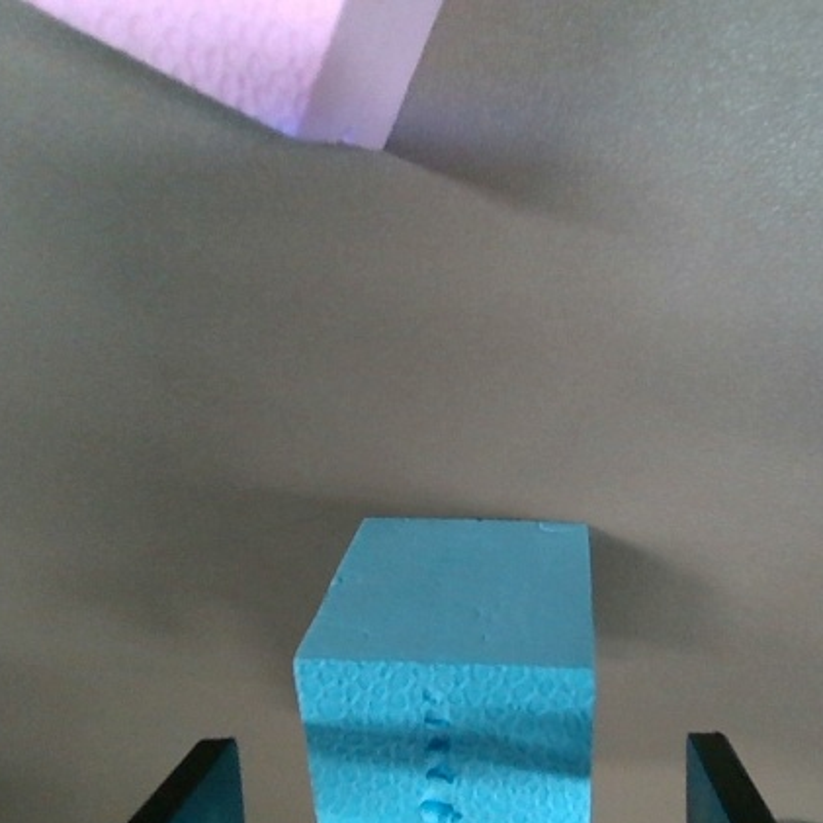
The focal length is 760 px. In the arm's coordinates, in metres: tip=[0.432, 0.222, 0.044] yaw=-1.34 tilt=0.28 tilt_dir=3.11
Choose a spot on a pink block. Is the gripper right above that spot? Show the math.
Pink block: pixel (321, 69)
Spot straight below the gripper: (464, 747)
Error right in the picture ≈ -0.014 m
Error up in the picture ≈ 0.130 m
Picture right, in the arm's axes = (cos(yaw), sin(yaw)) = (cos(-1.34), sin(-1.34)) = (0.229, -0.973)
Picture up, in the arm's axes = (-sin(yaw), cos(yaw)) = (0.973, 0.229)
Move = error right · picture right + error up · picture up = -0.014 · (0.229, -0.973) + 0.130 · (0.973, 0.229) = (0.123, 0.043) m
New position = tip + move = (0.432, 0.222) + (0.123, 0.043) = (0.555, 0.265) m
Distance to move = √(0.123² + 0.043²) = 0.130 m
Lined up (within 0.02 m)? 0.130 ≥ 0.02, so no
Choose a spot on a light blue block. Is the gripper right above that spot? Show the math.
Light blue block: pixel (442, 665)
Spot straight below the gripper: (464, 747)
Error right in the picture ≈ -0.001 m
Error up in the picture ≈ 0.029 m
Picture right, in the arm's axes = (cos(yaw), sin(yaw)) = (cos(-1.34), sin(-1.34)) = (0.229, -0.973)
Picture up, in the arm's axes = (-sin(yaw), cos(yaw)) = (0.973, 0.229)
Move = error right · picture right + error up · picture up = -0.001 · (0.229, -0.973) + 0.029 · (0.973, 0.229) = (0.028, 0.008) m
New position = tip + move = (0.432, 0.222) + (0.028, 0.008) = (0.460, 0.230) m
Distance to move = √(0.028² + 0.008²) = 0.029 m
Lined up (within 0.02 m)? 0.029 ≥ 0.02, so no
